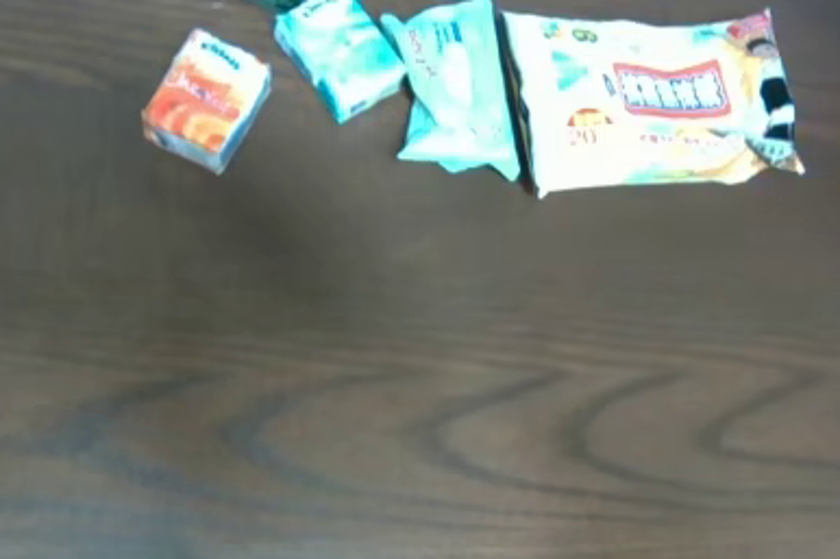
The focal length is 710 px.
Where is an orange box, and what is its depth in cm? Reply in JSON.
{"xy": [212, 92], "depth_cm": 41.6}
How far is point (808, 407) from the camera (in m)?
0.477
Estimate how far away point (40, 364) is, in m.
0.394
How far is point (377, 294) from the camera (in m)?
0.438
